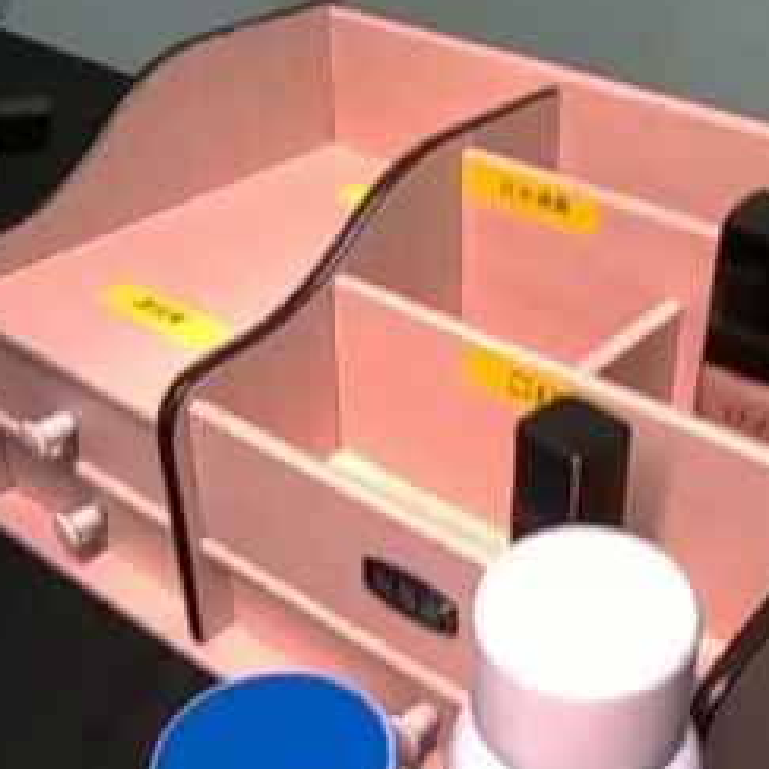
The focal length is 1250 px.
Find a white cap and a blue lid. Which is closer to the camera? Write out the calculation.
White cap: at (583, 612), depth ≈ 19.0 cm
Blue lid: at (261, 738), depth ≈ 28.3 cm
Compare the depths: 19.0 < 28.3
Answer: white cap
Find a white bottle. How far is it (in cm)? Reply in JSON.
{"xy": [577, 745], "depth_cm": 18.5}
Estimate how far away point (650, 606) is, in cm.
19.1
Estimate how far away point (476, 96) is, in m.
0.44
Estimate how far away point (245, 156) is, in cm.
45.9
